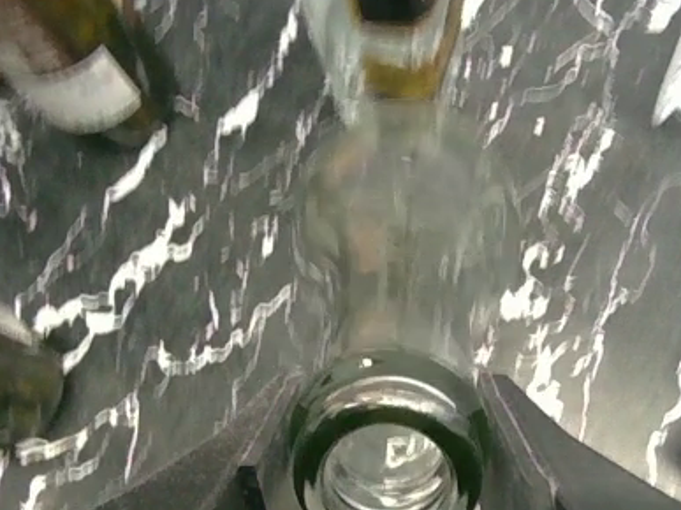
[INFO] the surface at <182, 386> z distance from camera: 40.0 cm
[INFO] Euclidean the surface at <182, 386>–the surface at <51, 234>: 12.1 cm
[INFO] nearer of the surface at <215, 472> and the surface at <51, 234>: the surface at <215, 472>
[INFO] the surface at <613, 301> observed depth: 37.7 cm
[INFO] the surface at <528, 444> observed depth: 9.9 cm
